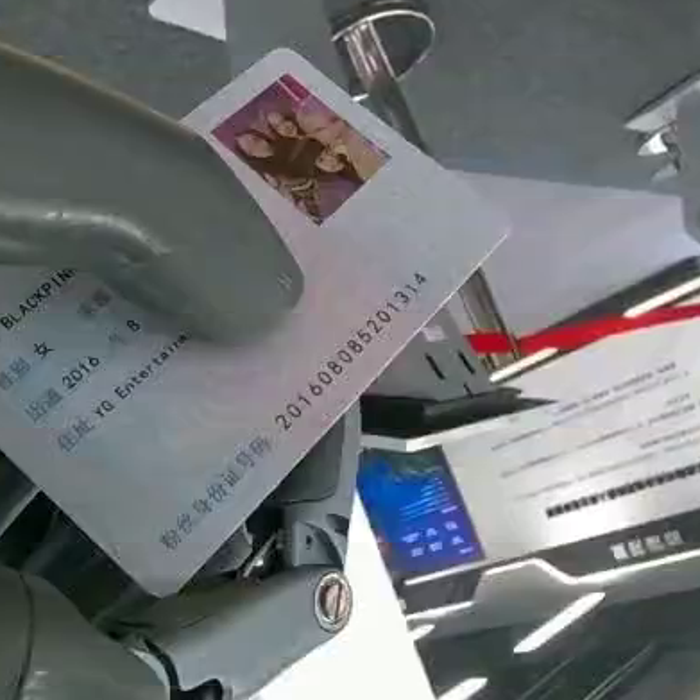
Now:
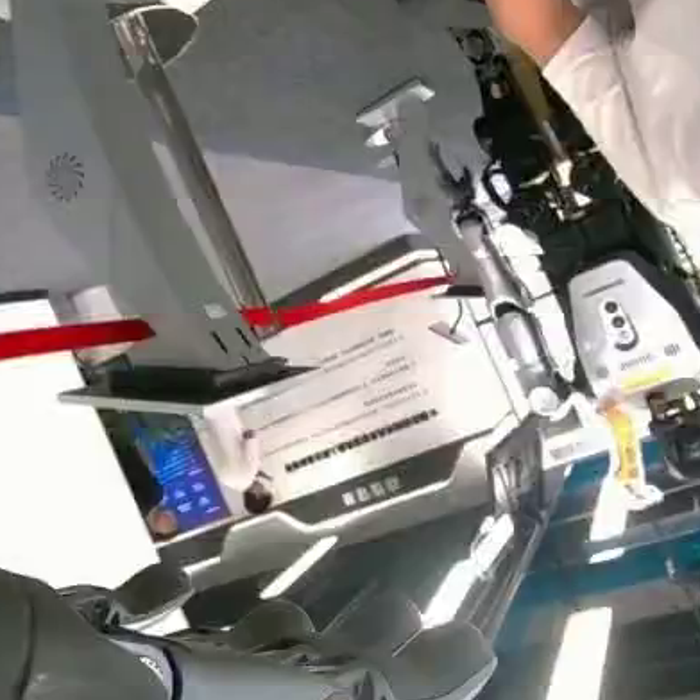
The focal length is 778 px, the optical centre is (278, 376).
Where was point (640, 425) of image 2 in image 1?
out of view
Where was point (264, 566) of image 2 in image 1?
[519, 617]
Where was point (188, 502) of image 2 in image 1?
[439, 541]
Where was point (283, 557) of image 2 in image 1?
[541, 610]
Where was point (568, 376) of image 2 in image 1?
out of view
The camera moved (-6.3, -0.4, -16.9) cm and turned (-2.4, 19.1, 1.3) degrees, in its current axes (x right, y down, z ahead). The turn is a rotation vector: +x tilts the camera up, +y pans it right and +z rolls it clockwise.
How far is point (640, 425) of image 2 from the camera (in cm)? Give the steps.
Match in image 1: out of view, so can't triangulate
Depth by eye ≈ 198.7 cm
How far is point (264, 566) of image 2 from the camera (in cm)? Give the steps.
Match in image 1: (519, 617)
Lens distortion: small
Corrected for the turn = (519, 617) rotated by (2.4, -19.1, -1.3) degrees = (256, 569)
Disparity in x = 256 − 264 = -8 px, too small to triangulate
Depth by eye ≈ 794.6 cm
